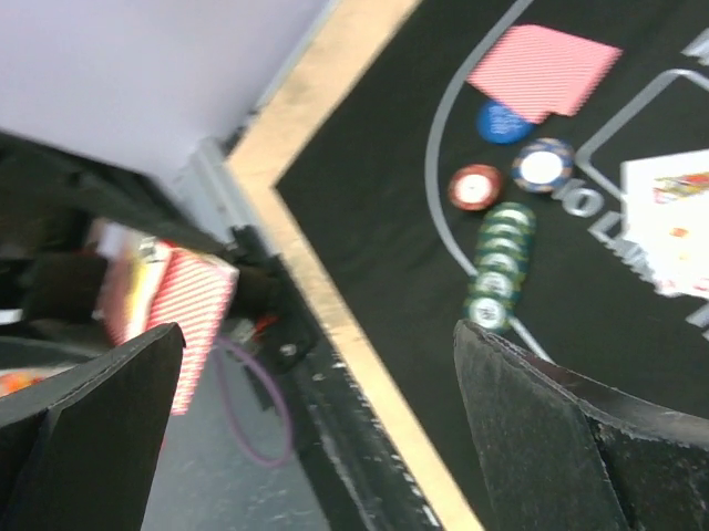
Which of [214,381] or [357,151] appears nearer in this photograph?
[357,151]

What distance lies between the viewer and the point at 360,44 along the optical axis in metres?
0.578

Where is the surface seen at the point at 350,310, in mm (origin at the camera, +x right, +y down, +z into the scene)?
(-5, 49, 522)

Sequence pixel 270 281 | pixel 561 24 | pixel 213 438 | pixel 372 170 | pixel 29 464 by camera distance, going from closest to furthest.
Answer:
pixel 29 464, pixel 561 24, pixel 372 170, pixel 270 281, pixel 213 438

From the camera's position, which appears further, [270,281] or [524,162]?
[270,281]

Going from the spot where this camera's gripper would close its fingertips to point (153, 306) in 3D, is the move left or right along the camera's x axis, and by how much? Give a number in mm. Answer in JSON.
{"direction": "left", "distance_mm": 88}

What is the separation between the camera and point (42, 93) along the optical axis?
22.59 inches

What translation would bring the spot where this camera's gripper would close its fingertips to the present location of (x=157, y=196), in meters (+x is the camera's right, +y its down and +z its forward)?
(-0.103, -0.069, 0.128)

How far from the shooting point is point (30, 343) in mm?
225

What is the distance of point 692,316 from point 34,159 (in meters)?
0.412

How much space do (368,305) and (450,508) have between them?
203mm

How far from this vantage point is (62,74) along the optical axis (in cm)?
57.1

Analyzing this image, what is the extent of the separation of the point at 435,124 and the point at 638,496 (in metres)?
0.468

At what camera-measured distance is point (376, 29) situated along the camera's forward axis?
22.34 inches

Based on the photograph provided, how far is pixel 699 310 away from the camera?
346 millimetres

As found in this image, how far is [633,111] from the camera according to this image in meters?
0.392

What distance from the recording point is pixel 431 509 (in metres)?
0.433

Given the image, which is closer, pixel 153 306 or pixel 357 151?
pixel 153 306

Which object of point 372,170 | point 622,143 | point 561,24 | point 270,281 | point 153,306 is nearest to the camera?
point 153,306

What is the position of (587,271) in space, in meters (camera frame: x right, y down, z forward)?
(0.183, 0.005, 0.391)

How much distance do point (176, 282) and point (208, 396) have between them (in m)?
0.449

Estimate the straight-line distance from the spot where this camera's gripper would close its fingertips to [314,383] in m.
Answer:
0.397

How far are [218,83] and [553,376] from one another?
0.688m

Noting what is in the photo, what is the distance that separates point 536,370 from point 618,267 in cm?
31.7

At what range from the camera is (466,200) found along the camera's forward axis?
44.5cm

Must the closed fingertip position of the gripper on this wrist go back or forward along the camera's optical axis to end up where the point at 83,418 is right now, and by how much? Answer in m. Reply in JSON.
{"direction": "back", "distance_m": 0.064}

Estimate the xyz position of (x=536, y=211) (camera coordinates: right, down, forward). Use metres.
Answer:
(0.155, -0.046, 0.423)
